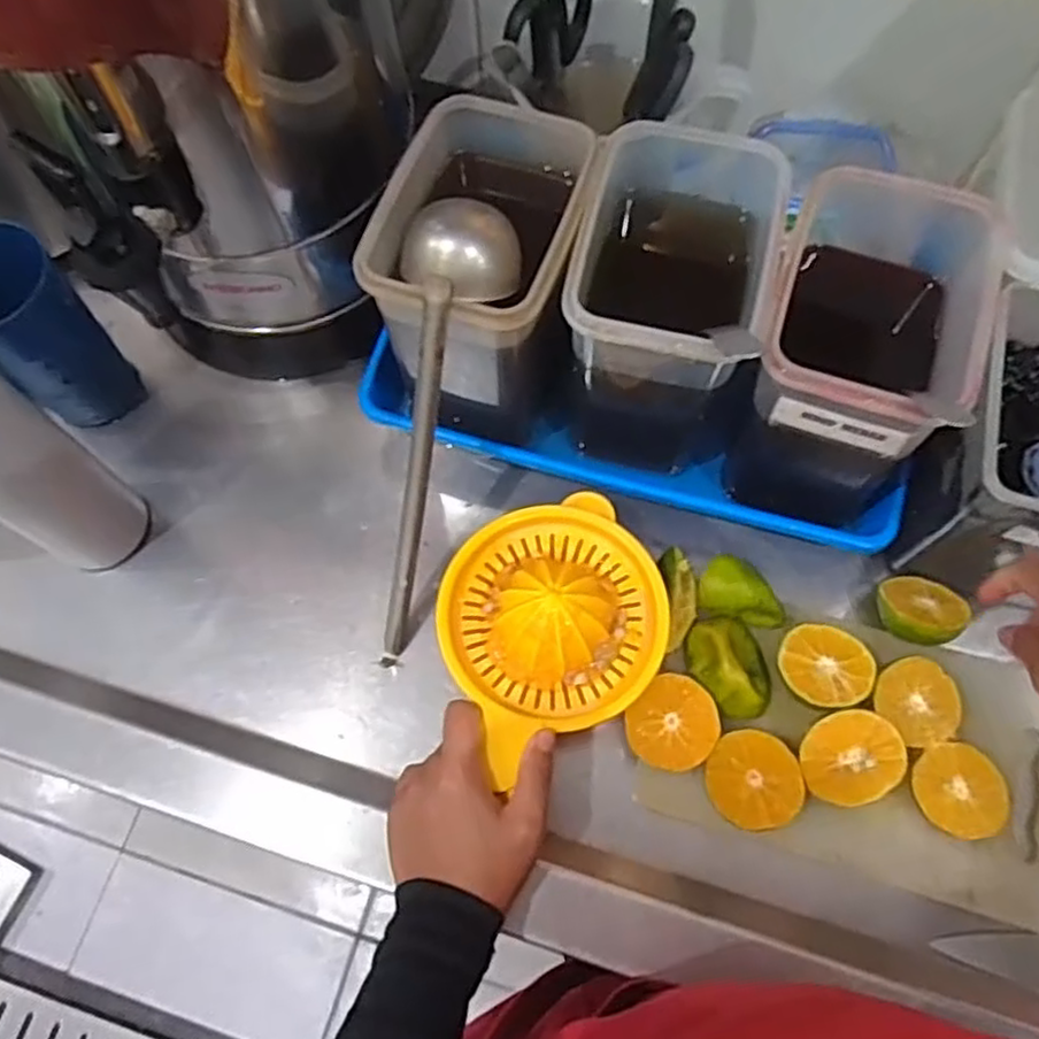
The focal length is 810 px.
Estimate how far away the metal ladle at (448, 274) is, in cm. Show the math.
Endpoints: (415, 215), (395, 662)
Physical span: about 26.0 cm
Span in pixels = sqrt((415 - 395)^2 + (662 - 215)^2) = 447 px
Depth = focal length * physical span / span in pixels = 810 * 26.0 / 447 = 47.1 cm
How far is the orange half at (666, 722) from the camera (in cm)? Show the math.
Endpoints: (673, 672), (674, 773)
Physical span: about 6.1 cm
Span in pixels = sqrt((674 - 673)^2 + (773 - 672)^2) = 101 px
Depth = focal length * physical span / span in pixels = 810 * 6.1 / 101 = 48.9 cm
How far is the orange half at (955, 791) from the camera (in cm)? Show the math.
Endpoints: (911, 791), (1009, 791)
Physical span: about 5.7 cm
Span in pixels = 1009 - 911 = 98 px
Depth = focal length * physical span / span in pixels = 810 * 5.7 / 98 = 47.1 cm
